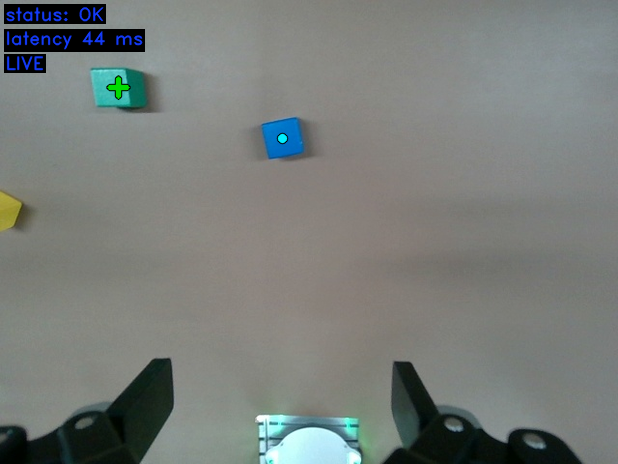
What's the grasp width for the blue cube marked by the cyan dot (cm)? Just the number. 5.8
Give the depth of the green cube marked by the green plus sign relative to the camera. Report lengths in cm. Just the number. 49.8
